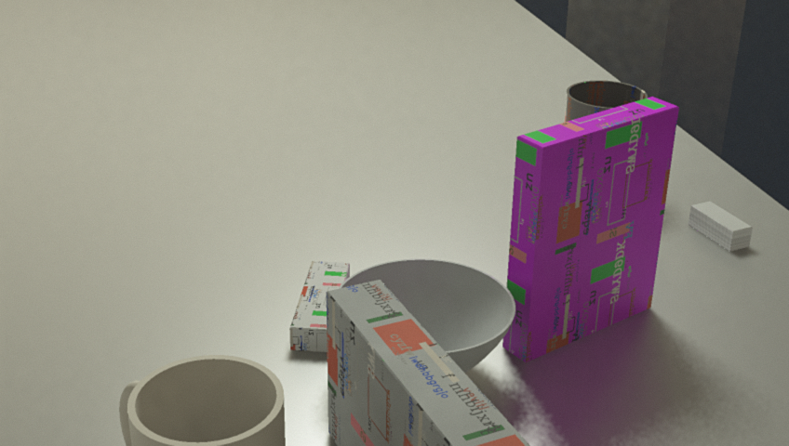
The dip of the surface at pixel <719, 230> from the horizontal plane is 89°.
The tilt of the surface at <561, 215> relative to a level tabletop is 90°.
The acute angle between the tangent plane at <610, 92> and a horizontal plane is 89°.
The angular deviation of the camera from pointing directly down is 63°.
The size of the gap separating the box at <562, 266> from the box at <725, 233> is 12.0 cm.
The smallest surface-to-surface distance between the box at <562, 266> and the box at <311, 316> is 11.8 cm.
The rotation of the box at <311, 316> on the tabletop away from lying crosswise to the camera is 85°.
